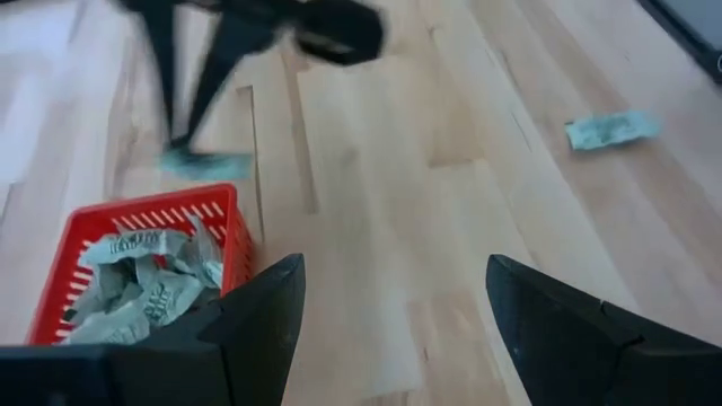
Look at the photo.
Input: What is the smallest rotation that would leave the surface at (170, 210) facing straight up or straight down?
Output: About 69 deg.
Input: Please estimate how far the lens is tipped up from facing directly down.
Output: About 29 deg.
